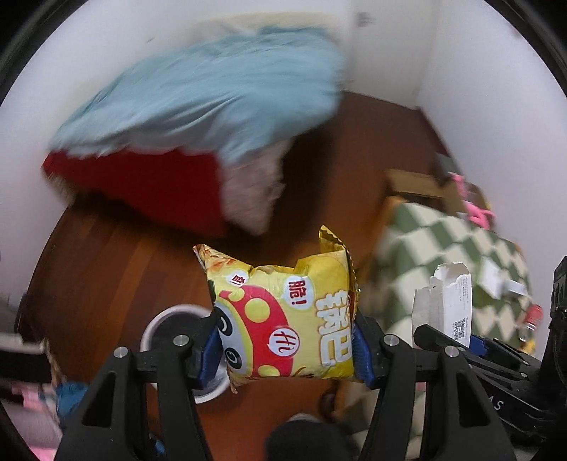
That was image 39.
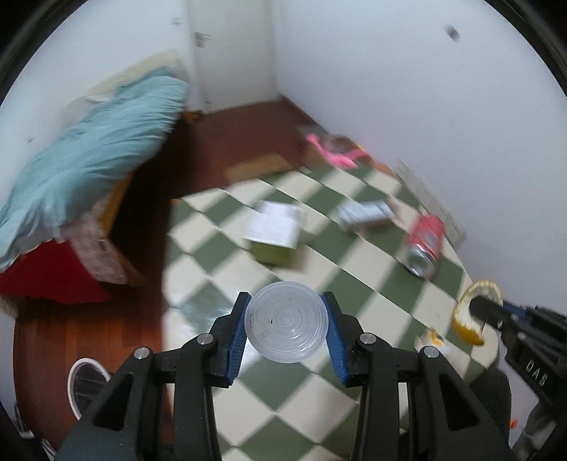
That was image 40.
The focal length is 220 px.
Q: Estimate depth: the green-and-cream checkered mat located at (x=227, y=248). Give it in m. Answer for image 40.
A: I'd say 0.412 m.
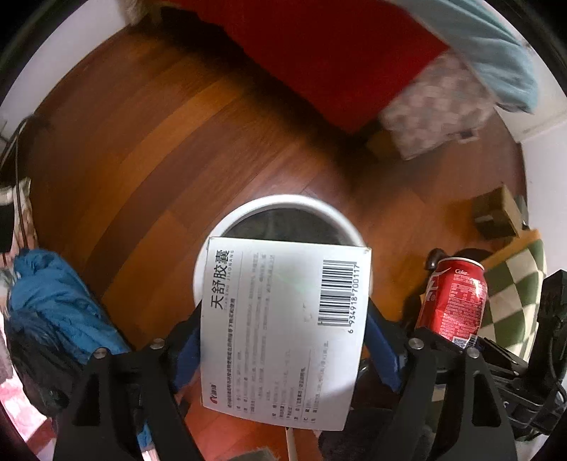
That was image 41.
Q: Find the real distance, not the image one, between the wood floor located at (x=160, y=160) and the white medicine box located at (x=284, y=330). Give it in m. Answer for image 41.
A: They're about 0.642 m apart.
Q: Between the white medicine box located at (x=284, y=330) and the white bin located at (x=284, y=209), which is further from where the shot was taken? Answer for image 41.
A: the white bin
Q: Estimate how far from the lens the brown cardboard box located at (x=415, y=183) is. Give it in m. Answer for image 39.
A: 0.863 m, roughly.
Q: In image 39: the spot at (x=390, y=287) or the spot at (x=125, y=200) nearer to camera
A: The spot at (x=390, y=287) is the nearer one.
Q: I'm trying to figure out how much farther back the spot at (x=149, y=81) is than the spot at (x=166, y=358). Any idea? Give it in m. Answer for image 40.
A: About 1.284 m.
